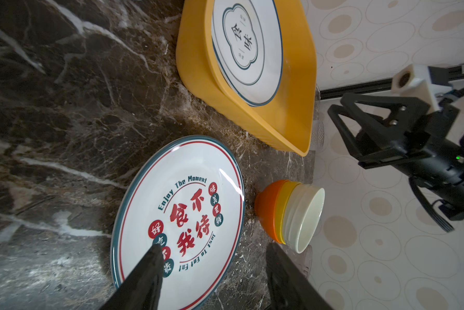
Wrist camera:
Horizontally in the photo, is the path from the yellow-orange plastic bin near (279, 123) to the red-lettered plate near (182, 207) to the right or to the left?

Left.

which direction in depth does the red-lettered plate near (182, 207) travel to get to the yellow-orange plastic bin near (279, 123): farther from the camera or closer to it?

Farther.

